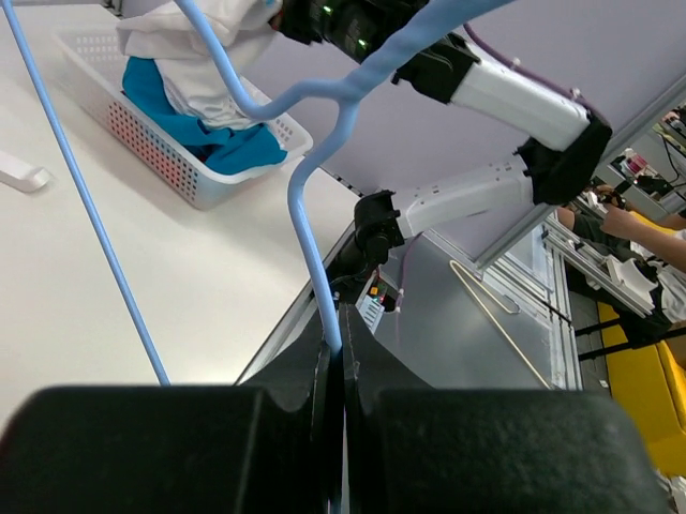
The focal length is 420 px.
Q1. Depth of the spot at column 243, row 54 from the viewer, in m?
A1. Approx. 0.520 m

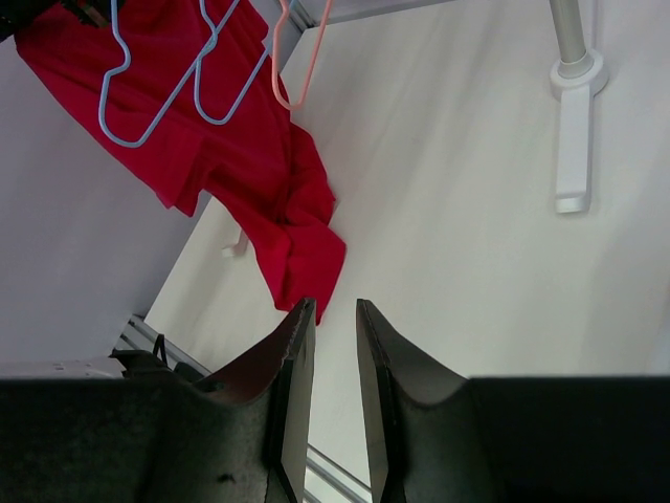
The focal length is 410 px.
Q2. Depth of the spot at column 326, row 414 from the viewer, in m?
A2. Approx. 0.483 m

